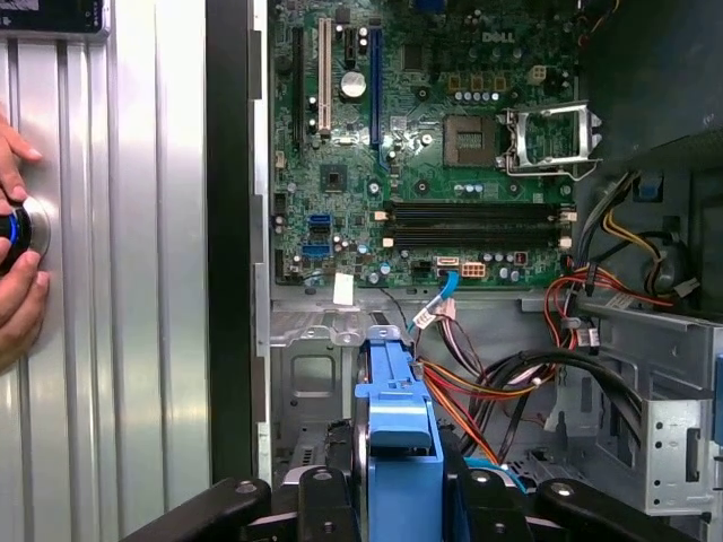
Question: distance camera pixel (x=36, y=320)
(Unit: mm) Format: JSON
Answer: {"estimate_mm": 354}

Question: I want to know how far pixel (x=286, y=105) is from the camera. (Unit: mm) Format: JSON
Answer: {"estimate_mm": 353}

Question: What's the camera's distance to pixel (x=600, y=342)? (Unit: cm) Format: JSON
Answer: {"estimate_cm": 32.3}

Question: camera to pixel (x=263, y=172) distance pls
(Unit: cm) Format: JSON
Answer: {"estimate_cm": 20.9}

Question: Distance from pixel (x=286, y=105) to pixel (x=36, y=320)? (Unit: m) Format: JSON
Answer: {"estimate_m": 0.263}

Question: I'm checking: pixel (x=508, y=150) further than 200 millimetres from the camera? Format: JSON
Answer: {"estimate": true}

